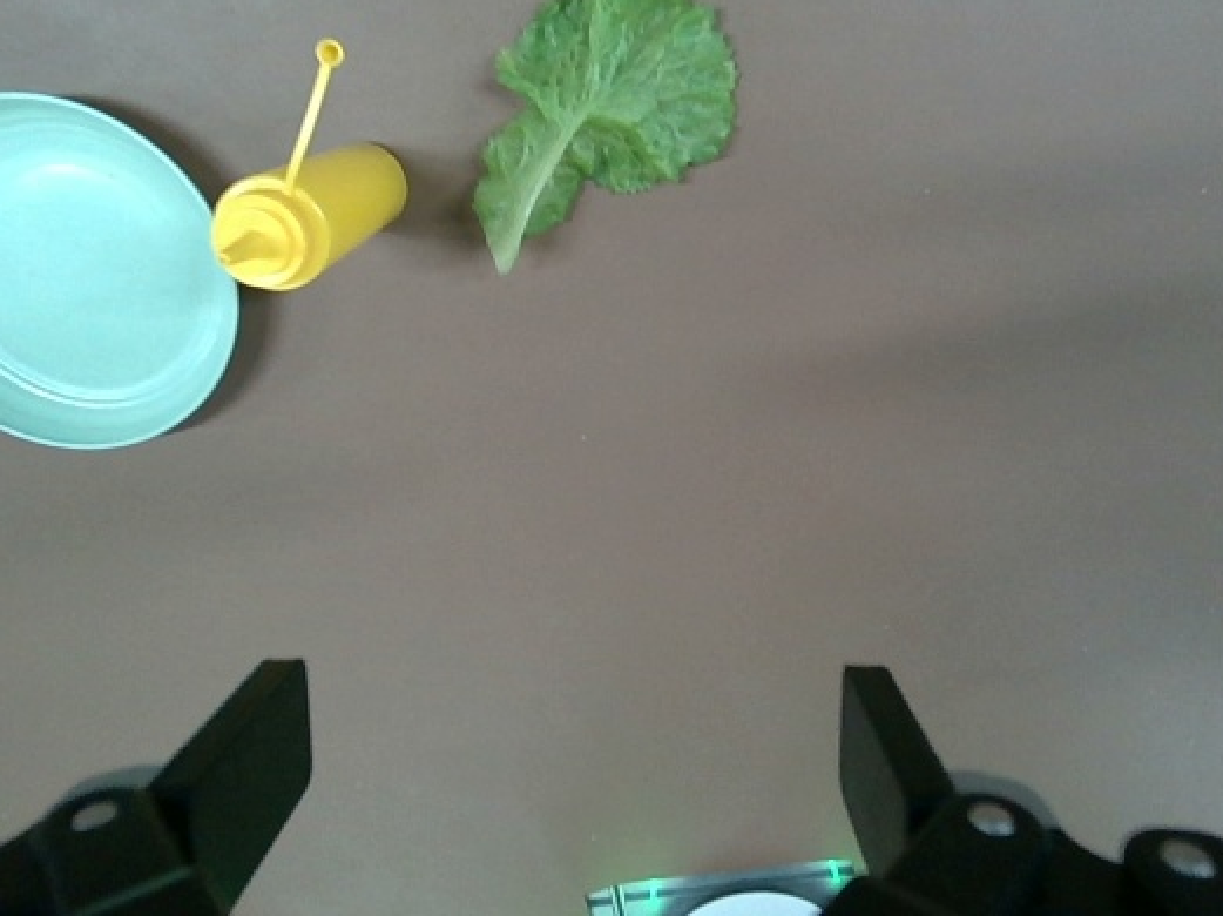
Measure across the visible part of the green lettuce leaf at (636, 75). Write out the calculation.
Actual size ≈ 13.9 cm
Edges: (484, 157), (720, 31)
Size in pixels = √((720 - 484)² + (157 - 31)²) = 268 px
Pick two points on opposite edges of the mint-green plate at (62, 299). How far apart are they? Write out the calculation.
Actual size ≈ 19.5 cm
Edges: (62, 99), (62, 445)
Size in pixels = 445 - 99 = 346 px
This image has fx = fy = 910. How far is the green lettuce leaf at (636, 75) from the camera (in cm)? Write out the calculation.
Depth = focal length × actual size / size in pixels = 910 × 13.9 / 268 = 47.2 cm
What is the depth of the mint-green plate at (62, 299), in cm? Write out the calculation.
Depth = focal length × actual size / size in pixels = 910 × 19.5 / 346 = 51.3 cm
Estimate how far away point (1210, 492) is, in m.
0.56
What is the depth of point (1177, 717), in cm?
61.9
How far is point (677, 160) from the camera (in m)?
0.48
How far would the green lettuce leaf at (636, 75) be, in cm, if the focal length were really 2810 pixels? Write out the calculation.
Depth = focal length × actual size / size in pixels = 2810 × 13.9 / 268 = 145.7 cm
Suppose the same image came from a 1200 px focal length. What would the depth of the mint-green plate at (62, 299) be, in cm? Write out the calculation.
Depth = focal length × actual size / size in pixels = 1200 × 19.5 / 346 = 67.6 cm
